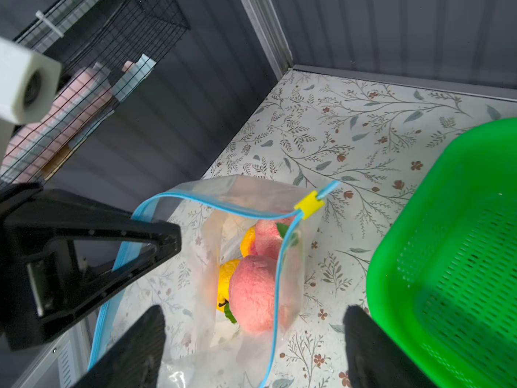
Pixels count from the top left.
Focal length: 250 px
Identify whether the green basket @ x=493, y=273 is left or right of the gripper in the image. Right.
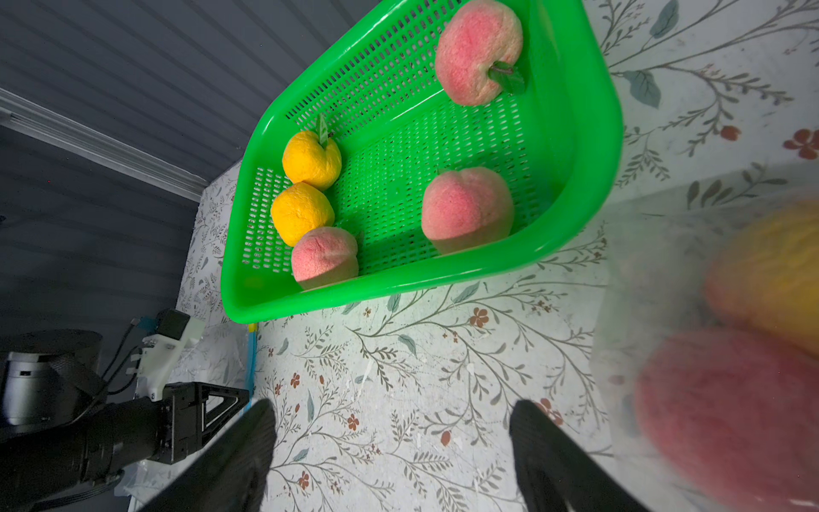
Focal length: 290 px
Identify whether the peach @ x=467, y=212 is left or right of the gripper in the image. Right.
